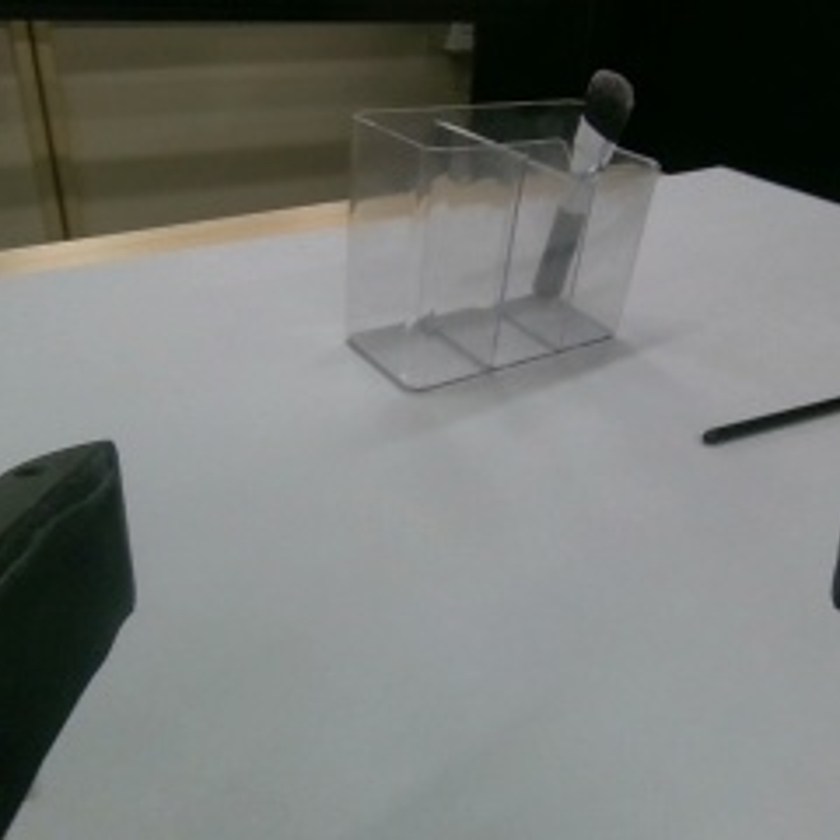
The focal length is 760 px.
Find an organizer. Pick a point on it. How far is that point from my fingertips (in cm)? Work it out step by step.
Where the fingertips would meet: at (471, 471), depth ~ 11.4 cm
Organizer: at (481, 292), depth ~ 30.7 cm
Ahead = object depth - fingertip depth = 30.7 - 11.4 = 19.3 cm
Right of the fingertips ~ 2.0 cm
Down from the fingertips ~ -5.9 cm
Distance = sqrt(ahead**2 + right**2 + down**2) = sqrt(19.3**2 + 2.0**2 + (-5.9)**2) = 20.3 cm
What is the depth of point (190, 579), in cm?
22.2
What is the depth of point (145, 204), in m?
1.502
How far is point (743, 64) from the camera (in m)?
1.157
